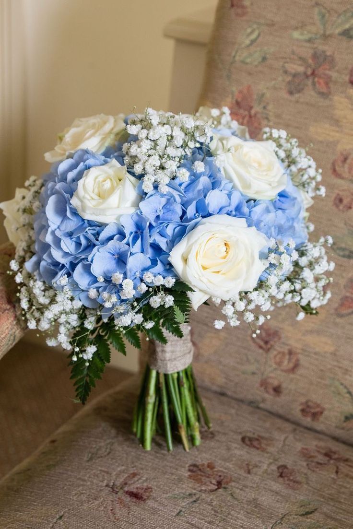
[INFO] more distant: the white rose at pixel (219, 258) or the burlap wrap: The burlap wrap.
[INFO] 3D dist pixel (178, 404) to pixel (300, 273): 7.1 inches.
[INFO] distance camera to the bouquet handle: 33.7 inches.
